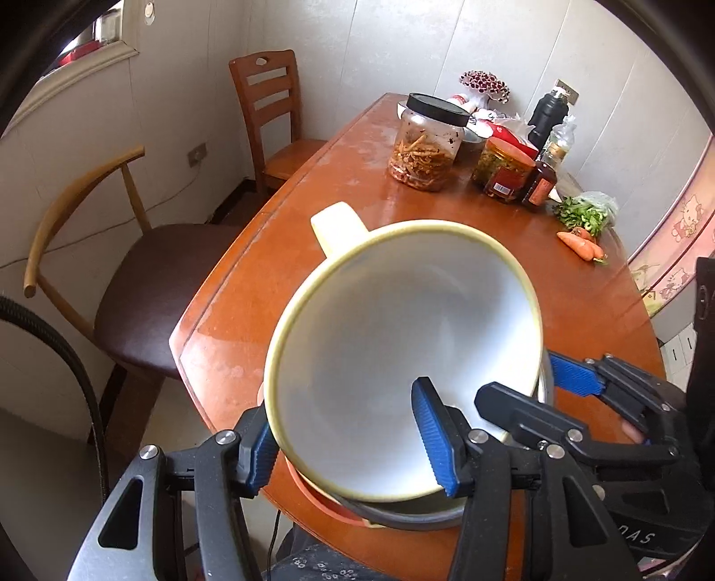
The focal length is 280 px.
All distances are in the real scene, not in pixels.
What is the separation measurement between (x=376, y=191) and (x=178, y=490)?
15.17 inches

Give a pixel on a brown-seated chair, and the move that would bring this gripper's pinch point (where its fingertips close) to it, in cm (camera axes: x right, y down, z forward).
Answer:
[148, 286], offset (-53.1, -10.0, 42.7)

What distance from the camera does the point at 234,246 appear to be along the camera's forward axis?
26.5 cm

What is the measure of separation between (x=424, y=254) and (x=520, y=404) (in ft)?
0.238

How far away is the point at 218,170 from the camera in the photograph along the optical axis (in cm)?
107.6

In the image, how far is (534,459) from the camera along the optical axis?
6.4 cm

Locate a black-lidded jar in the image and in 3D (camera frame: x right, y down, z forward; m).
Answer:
(425, 143), at (0.098, -0.234, 0.321)

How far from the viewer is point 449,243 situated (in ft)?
0.305

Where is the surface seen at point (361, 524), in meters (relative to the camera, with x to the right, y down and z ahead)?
(0.004, 0.125, 0.127)

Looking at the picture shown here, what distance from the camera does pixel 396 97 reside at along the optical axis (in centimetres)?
75.7

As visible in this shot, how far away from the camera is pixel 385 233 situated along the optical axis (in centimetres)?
8.3

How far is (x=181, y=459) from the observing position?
6.5 cm

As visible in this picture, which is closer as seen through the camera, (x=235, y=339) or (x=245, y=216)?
(x=235, y=339)

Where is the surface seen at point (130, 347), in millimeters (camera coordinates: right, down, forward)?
(-523, 82, 477)

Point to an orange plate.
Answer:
[322,496]

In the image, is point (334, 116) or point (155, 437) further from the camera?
point (334, 116)

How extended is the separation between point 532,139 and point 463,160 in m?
0.353

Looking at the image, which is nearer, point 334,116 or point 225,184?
point 334,116

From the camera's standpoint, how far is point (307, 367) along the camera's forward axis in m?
0.095

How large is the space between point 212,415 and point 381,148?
503mm

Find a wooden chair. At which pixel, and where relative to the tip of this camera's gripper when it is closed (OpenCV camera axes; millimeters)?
(273, 116), offset (-329, -821, 735)

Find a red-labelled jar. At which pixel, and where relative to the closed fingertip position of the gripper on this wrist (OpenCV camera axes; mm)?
(507, 172), offset (265, -276, 247)

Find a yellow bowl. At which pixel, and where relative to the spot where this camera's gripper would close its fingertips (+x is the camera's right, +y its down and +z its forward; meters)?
[402,349], offset (0.021, -0.019, -0.013)
